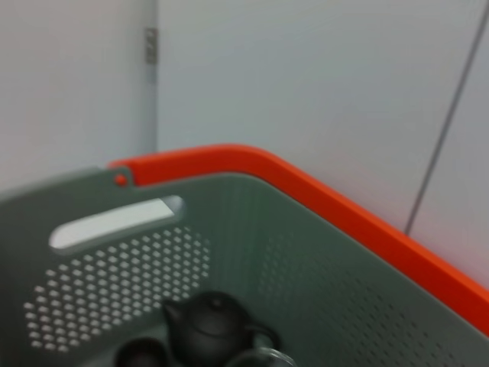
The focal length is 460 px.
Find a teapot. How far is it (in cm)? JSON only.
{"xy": [211, 329], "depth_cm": 41.8}
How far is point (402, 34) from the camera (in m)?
0.330
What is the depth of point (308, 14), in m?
0.389
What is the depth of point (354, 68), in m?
0.368
